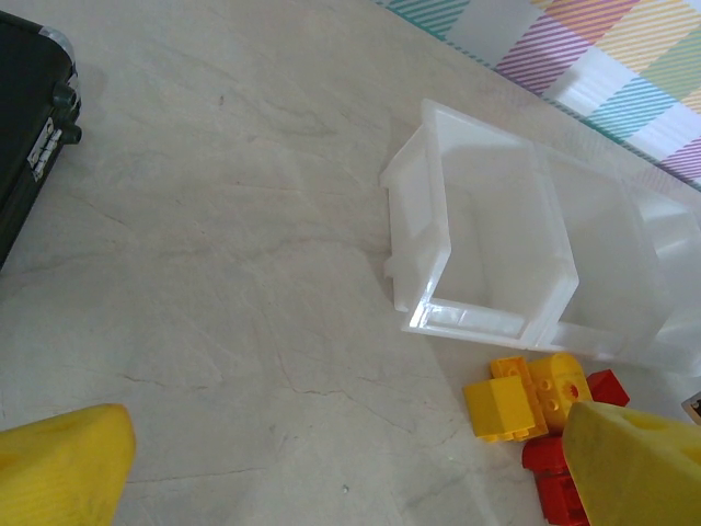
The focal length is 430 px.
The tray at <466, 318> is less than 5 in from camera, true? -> Nope.
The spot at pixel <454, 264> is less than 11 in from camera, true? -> Nope.
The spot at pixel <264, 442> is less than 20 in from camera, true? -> Yep.
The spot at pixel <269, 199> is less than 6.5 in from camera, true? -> Nope.
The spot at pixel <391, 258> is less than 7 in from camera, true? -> Nope.
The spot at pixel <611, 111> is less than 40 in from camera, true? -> Yep.
